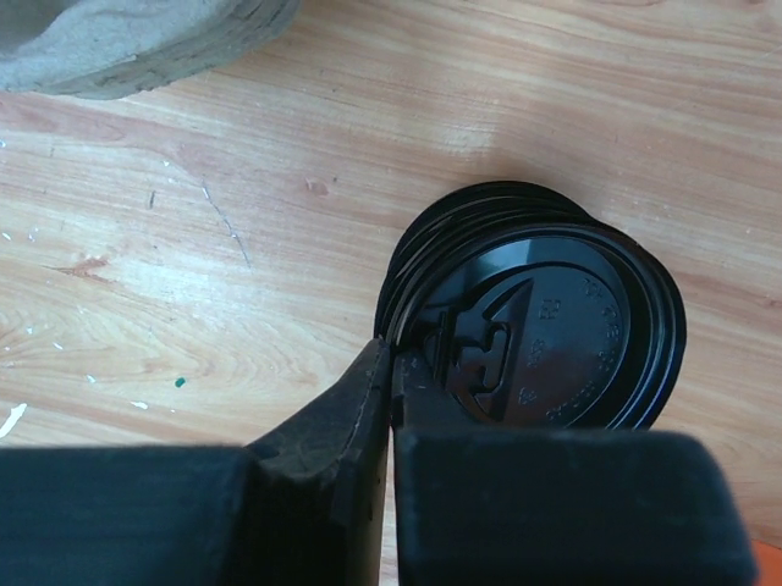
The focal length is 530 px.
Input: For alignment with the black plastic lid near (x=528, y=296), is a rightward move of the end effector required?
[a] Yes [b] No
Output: [a] Yes
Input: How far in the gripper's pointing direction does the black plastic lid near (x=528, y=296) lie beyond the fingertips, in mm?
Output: 13 mm.
